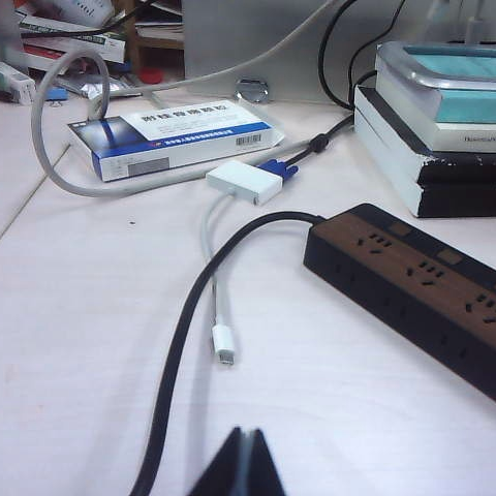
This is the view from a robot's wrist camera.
The left/right displacement of the black power strip relative to the tool tip is 107 mm right.
Depth-wise, along the approach, the black power strip lies in front of the fingers by 162 mm.
